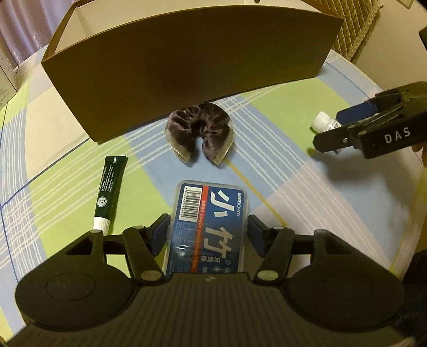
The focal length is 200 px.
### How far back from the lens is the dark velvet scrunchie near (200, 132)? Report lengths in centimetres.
about 17.7cm

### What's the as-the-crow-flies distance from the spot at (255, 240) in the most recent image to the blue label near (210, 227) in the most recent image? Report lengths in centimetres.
about 3.1cm

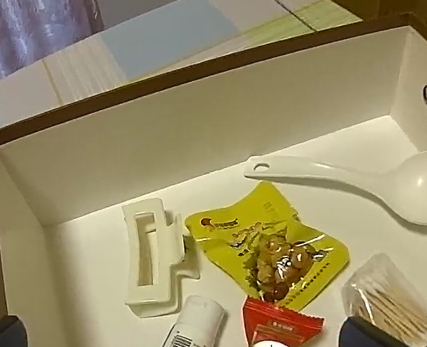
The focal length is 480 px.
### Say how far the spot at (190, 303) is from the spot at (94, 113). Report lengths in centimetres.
about 14.4cm

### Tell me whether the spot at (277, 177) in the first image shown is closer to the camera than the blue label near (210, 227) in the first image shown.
nope

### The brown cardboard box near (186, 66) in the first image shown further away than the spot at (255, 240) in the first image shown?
yep

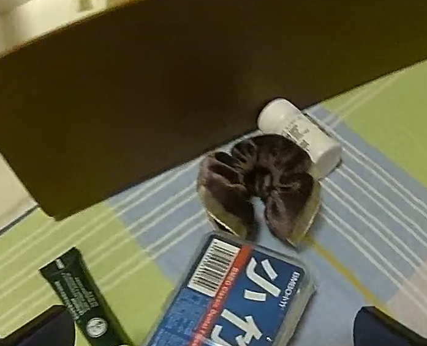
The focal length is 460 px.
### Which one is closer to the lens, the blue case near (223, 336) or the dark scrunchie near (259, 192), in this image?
the blue case

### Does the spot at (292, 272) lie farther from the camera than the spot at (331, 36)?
nope

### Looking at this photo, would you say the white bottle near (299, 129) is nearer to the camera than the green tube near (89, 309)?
nope

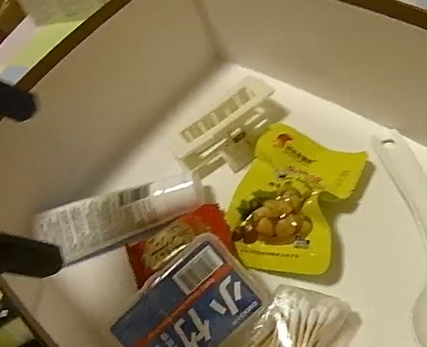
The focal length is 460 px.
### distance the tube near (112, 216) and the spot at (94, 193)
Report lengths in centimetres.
about 6.2cm

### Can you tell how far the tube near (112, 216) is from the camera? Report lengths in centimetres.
about 32.9cm

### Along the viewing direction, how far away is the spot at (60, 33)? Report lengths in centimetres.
about 56.7cm

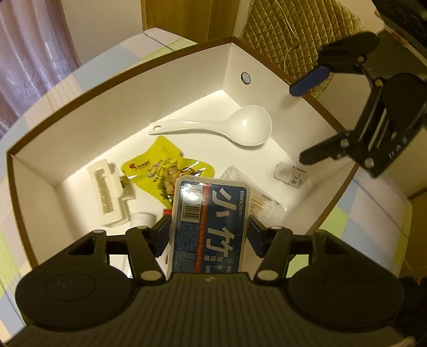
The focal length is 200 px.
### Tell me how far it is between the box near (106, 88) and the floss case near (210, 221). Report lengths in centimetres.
about 18.1cm

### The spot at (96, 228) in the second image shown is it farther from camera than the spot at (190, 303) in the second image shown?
yep

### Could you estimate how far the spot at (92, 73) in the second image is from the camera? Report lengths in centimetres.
about 52.3cm

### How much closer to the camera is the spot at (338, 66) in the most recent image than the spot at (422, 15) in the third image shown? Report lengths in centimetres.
11.1cm

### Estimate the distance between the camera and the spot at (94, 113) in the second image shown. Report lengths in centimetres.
about 32.3cm

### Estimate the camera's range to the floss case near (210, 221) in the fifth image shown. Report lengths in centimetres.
about 13.4cm

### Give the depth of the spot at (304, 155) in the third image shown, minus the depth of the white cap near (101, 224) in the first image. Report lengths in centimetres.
8.1cm

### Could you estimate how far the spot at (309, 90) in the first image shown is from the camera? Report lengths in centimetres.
about 25.0cm

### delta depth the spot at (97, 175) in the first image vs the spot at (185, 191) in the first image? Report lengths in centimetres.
about 4.3cm

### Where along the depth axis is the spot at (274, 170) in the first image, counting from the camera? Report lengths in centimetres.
about 19.0cm

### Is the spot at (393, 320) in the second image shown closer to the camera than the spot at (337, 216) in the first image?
nope

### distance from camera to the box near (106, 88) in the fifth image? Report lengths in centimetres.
about 18.8cm

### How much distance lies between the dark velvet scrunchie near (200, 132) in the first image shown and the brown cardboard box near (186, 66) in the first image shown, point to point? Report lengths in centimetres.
about 6.4cm

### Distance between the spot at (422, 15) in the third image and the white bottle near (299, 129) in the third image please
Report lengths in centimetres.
about 12.0cm

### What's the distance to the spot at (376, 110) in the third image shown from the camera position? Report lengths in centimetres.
about 28.6cm

